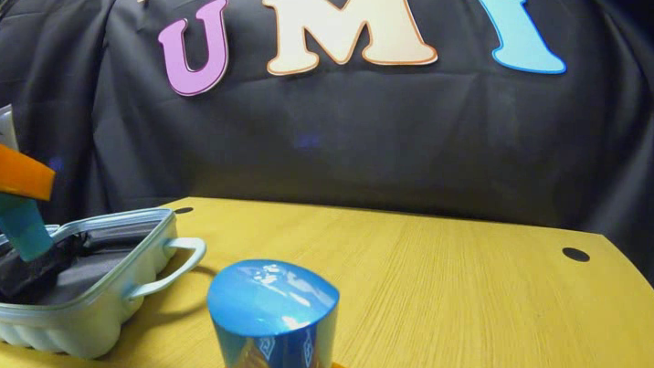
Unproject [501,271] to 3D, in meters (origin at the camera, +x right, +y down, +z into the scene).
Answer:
(0.248, 0.120, 0.336)

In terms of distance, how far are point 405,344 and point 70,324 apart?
11.85 inches

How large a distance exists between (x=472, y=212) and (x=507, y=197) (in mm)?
87

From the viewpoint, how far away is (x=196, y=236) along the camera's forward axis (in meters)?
0.506

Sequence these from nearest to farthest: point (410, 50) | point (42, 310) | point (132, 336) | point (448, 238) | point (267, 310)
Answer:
point (267, 310) < point (42, 310) < point (132, 336) < point (448, 238) < point (410, 50)

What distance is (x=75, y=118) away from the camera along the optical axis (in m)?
0.778

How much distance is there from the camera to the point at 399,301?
286 mm

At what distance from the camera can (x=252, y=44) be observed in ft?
2.115

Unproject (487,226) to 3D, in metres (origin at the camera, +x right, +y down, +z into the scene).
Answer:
(0.322, 0.078, 0.511)

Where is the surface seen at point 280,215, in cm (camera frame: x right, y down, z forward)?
(-9.9, 7.8, 61.7)

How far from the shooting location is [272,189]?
71.7 centimetres

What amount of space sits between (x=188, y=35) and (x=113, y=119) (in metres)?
0.488

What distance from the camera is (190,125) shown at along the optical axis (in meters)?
0.754

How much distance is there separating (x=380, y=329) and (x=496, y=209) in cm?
44.2

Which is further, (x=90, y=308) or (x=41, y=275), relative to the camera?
(x=41, y=275)

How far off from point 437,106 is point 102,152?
3.718 ft

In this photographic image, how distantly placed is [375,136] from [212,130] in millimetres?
428

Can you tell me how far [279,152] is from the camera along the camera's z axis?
2.246 feet

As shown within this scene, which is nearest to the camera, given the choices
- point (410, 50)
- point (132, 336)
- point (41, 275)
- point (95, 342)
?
point (95, 342)

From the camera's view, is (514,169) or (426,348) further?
(514,169)

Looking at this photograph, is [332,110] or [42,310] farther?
[332,110]

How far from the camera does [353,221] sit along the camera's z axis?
0.564 meters

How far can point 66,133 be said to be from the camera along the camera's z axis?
2.456ft
